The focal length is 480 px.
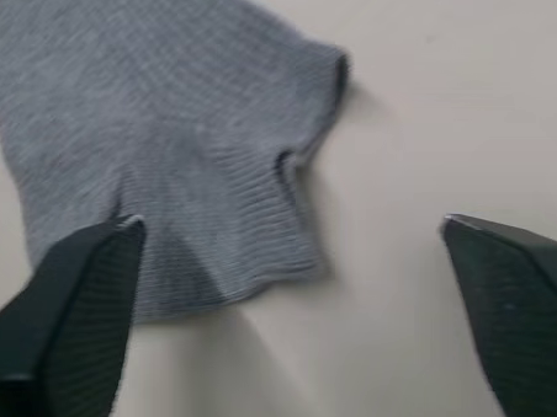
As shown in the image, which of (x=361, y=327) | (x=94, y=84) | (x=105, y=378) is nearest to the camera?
(x=105, y=378)

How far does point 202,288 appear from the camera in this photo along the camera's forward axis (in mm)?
109

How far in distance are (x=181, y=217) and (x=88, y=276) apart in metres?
0.046

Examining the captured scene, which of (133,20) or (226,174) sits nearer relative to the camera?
(226,174)

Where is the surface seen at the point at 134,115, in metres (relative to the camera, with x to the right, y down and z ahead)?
(-0.038, -0.025, 0.126)

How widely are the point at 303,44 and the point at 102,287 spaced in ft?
0.258

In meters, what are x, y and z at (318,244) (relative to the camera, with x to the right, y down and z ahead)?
(0.009, 0.008, 0.107)

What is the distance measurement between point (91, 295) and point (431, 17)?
10.4cm

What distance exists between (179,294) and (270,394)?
29mm

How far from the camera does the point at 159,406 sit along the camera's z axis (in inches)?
4.04

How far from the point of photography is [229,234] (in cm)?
11.0

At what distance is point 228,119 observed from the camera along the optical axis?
0.383 feet

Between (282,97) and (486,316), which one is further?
(282,97)

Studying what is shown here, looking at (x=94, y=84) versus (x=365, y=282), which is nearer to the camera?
(x=365, y=282)

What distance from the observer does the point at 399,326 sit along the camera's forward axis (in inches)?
3.90

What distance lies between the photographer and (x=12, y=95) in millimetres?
139

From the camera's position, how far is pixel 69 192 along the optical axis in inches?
4.92

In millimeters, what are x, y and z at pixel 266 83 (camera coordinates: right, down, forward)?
(-3, -32, 120)

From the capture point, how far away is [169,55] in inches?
5.13

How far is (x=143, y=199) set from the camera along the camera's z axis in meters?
0.118

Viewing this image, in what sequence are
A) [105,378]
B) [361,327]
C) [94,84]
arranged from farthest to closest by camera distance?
[94,84] → [361,327] → [105,378]

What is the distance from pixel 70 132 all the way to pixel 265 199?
0.061 meters

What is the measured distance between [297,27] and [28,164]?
8.2 centimetres
